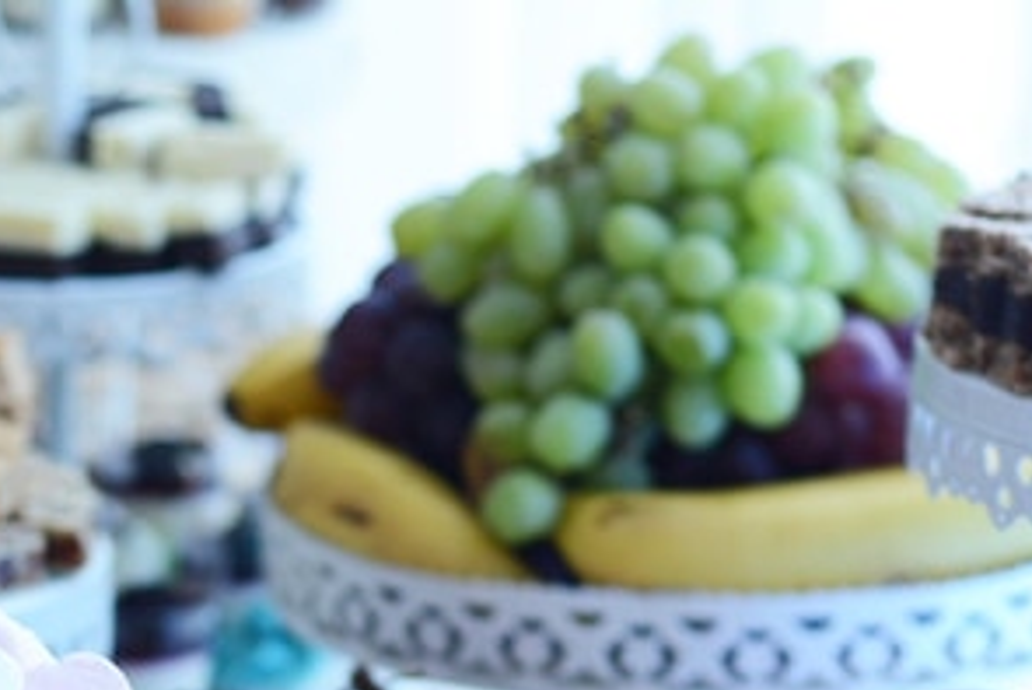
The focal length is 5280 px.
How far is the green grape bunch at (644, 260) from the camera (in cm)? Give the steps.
Opposite edges: (427, 296), (957, 173)
Actual size ≈ 19.6 cm
Size in the image = √((957 - 427)² + (296 - 173)²) = 544 px
Depth = focal length · actual size / size in the image = 5280 · 19.6 / 544 = 190.2 cm
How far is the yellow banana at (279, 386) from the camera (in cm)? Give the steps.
Opposite edges: (223, 397), (321, 378)
Actual size ≈ 3.9 cm
Size in the image = √((321 - 223)² + (397 - 378)²) = 100 px
Depth = focal length · actual size / size in the image = 5280 · 3.9 / 100 = 205.9 cm
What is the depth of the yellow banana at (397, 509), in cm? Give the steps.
Opposite edges: (280, 456), (522, 578)
Actual size ≈ 9.8 cm
Size in the image = √((522 - 280)² + (578 - 456)²) = 271 px
Depth = focal length · actual size / size in the image = 5280 · 9.8 / 271 = 190.9 cm
